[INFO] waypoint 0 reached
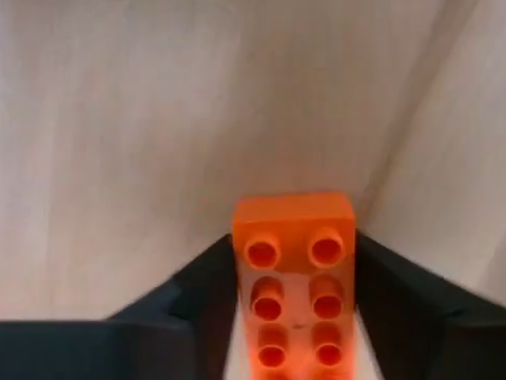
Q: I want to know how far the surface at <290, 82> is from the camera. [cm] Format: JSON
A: {"result_cm": 9}
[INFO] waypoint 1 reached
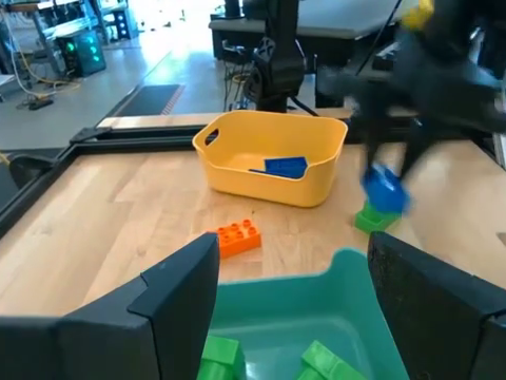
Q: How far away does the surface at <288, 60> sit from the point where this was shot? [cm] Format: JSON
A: {"result_cm": 55}
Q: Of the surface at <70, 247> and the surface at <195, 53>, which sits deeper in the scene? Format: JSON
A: {"result": "surface at <195, 53>"}
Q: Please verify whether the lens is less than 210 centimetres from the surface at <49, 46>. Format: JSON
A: {"result": false}
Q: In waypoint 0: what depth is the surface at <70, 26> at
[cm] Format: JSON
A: {"result_cm": 9}
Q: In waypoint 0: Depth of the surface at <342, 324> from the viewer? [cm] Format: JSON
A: {"result_cm": 10}
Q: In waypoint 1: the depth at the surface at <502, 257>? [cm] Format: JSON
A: {"result_cm": 37}
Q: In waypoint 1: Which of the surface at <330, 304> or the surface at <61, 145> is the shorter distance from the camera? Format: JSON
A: {"result": "surface at <330, 304>"}
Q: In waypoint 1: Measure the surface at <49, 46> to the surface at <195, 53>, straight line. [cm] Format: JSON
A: {"result_cm": 178}
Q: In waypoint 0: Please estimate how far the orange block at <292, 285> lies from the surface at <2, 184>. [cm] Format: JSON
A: {"result_cm": 10}
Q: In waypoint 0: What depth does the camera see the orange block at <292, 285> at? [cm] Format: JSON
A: {"result_cm": 9}
